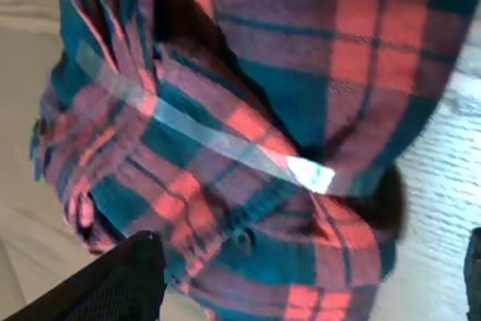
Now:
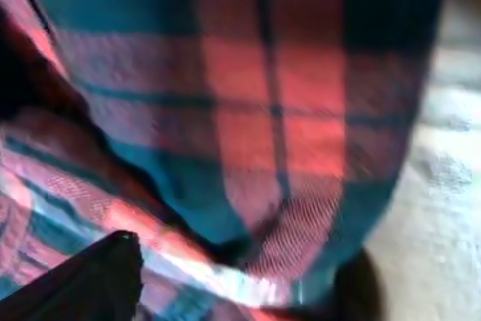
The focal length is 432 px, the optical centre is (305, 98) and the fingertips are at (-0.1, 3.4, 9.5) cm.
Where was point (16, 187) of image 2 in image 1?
[145, 98]
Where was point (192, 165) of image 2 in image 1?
[306, 79]
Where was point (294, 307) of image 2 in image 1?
[352, 196]
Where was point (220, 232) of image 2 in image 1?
[309, 135]
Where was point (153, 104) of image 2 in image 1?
[290, 34]
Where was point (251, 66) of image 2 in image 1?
[367, 14]
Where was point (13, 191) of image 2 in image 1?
[139, 102]
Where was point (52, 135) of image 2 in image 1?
[201, 54]
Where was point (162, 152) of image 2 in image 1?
[286, 69]
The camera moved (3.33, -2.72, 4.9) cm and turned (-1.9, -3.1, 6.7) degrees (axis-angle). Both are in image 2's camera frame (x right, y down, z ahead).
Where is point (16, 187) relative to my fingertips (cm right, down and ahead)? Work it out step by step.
In image 1: (145, 98)
Lens distortion: small
Corrected for the turn = (145, 98) rotated by (1.9, 3.1, -6.7) degrees = (171, 101)
Shift in x = 171 − 16 = 155 px
Pixels from centre = 171 − 305 = -134 px
Depth = (focal length × move right − pixels from centre × move ahead) ÷ shift = (432 × 3.33 − (-134) × 4.9) ÷ 155 = (1438.56 − (-656.6)) ÷ 155 = 2095.16 ÷ 155 = 13.5 cm
Right of the camera ≈ -9.2 cm
Down from the camera ≈ 2.8 cm
Offset = (right, down, depth) − fingertips = (-9.2, 2.8, 13.5) − (-0.1, 3.4, 9.5) = (-9.1, -0.6, 4.0) cm
Would closing now pinch that exact spot? no
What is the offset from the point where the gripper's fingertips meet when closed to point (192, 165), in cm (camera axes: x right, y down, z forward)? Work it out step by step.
In image 1: (306, 79)
Lens distortion: small
Corrected for the turn = (306, 79) rotated by (1.9, 3.1, -6.7) degrees = (326, 63)
Shift in x = 326 − 192 = 134 px
Pixels from centre = 326 − 305 = 21 px
Depth = (focal length × move right − pixels from centre × move ahead) ÷ shift = (432 × 3.33 − 21 × 4.9) ÷ 134 = (1438.56 − 102.9) ÷ 134 = 1335.66 ÷ 134 = 10.0 cm
Right of the camera = (x − centre x) × depth ÷ focal length = (192 − 305) × 10.0 ÷ 432 = -2.6 cm
Down from the camera = (y − centre y) × depth ÷ focal length = (165 − 98) × 10.0 ÷ 432 = 1.6 cm
Offset = (right, down, depth) − fingertips = (-2.6, 1.6, 10.0) − (-0.1, 3.4, 9.5) = (-2.5, -1.8, 0.5) cm
Would closing now pinch that exact spot? maybe
